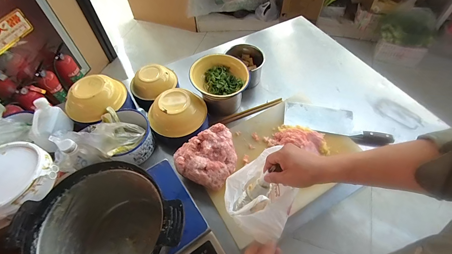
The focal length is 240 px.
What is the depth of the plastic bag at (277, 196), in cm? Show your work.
Opposite edges: (264, 149), (264, 243)
Real size ≈ 20.9 cm
Size in pixels = 243 − 149 = 94 px
Distance = focal length × real size ÷ size in pixels = 240 × 20.9 ÷ 94 = 53.4 cm
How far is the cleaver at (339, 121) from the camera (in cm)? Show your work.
Opposite edges: (284, 110), (394, 139)
Real size ≈ 38.1 cm
Size in pixels = √((394 − 284)² + (139 − 110)²) = 114 px
Distance = focal length × real size ÷ size in pixels = 240 × 38.1 ÷ 114 = 80.2 cm
